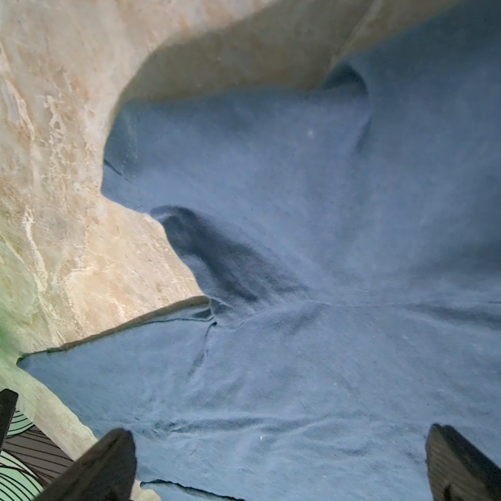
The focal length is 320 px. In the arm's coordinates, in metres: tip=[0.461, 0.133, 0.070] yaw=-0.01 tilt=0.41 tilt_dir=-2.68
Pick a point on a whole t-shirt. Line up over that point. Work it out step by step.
Whole t-shirt: pixel (444, 229)
Going straight down, the gripper lands at: (325, 305)
Gap right in the picture ≈ 0.033 m
Gap up in the picture ≈ 0.048 m
Picture right, in the arm's axes = (cos(yaw), sin(yaw)) = (cos(-0.01), sin(-0.01)) = (1.000, -0.010)
Picture up, in the arm's axes = (-sin(yaw), cos(yaw)) = (0.010, 1.000)
Move = gap right * picture right + gap up * picture up = 0.033 * (1.000, -0.010) + 0.048 * (0.010, 1.000) = (0.033, 0.048) m
Target = tip + move = (0.461, 0.133) + (0.033, 0.048) = (0.494, 0.181) m
Distance to move = sqrt(0.033^2 + 0.048^2) = 0.058 m
Lined up before the move (within 0.02 m)? 0.058 >= 0.02, so no
